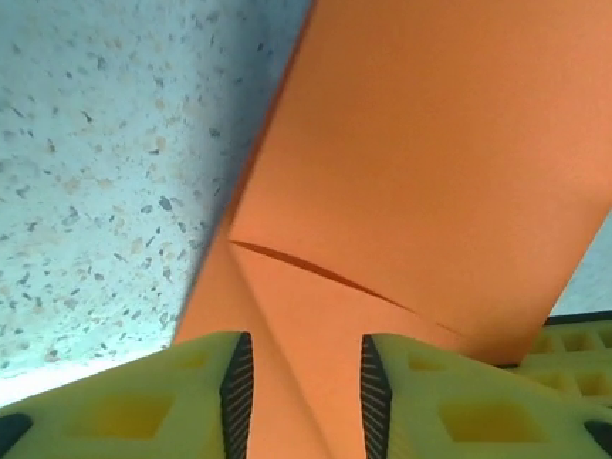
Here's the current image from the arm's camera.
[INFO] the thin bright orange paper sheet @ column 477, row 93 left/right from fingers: Right 4 cm.
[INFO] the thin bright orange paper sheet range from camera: 14 cm.
